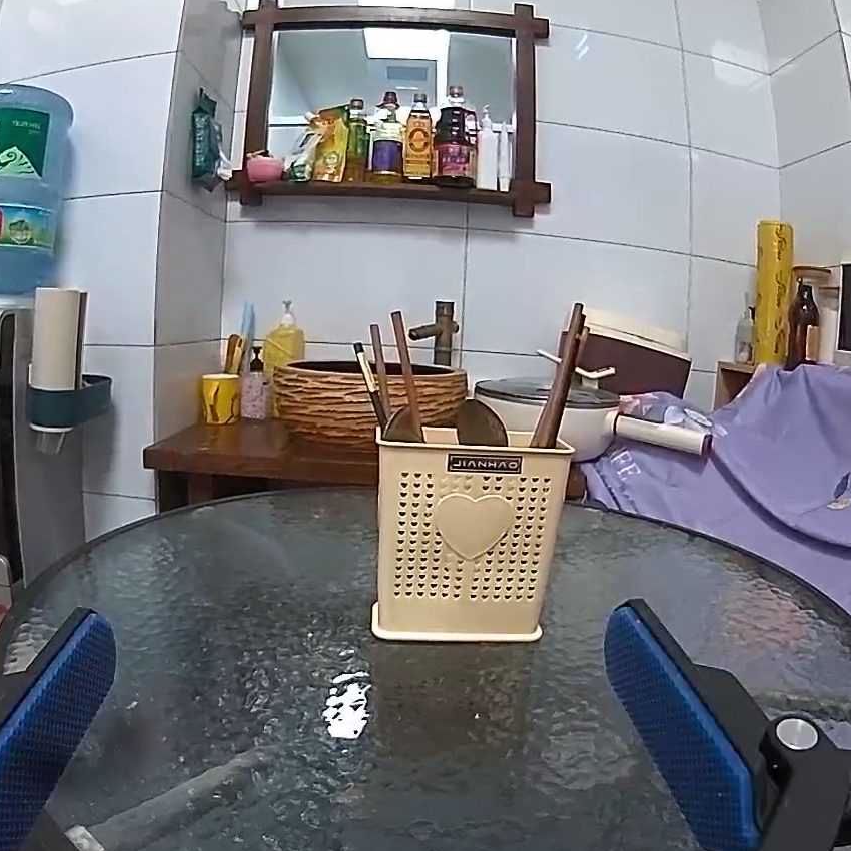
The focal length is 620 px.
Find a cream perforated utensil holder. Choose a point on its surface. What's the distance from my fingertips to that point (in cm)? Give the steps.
Where the fingertips would meet: pixel (360, 591), depth ≈ 13.1 cm
Cream perforated utensil holder: pixel (471, 540), depth ≈ 43.6 cm
Forward = object depth − fingertip depth = 43.6 − 13.1 = 30.5 cm
Right of the fingertips ≈ 7.9 cm
Down from the fingertips ≈ 4.4 cm
Straight-line distance = √(forward² + right² + down²) = √(30.5² + 7.9² + 4.4²) = 31.8 cm
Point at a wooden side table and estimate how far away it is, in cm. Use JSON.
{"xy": [253, 453], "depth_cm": 108.6}
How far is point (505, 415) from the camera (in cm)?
105.6
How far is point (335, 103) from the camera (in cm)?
139.2
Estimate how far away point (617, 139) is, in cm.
134.2
